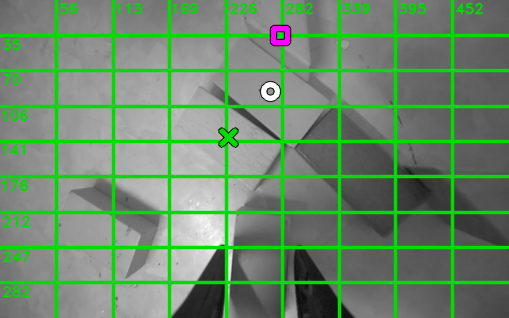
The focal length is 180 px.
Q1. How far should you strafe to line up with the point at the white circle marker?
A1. right 0.7 cm

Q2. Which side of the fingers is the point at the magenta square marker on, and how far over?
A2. right 1.1 cm

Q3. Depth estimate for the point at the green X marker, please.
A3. about 10.2 cm

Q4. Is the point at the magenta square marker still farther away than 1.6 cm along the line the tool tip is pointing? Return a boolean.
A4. true

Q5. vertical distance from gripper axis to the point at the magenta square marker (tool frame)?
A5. up 9.8 cm

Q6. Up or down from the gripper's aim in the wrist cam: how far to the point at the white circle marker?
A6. up 7.4 cm

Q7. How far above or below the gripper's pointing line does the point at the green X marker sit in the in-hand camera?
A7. up 5.1 cm

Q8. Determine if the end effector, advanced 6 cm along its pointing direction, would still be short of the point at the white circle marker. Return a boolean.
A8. false

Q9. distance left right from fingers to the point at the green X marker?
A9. left 1.6 cm

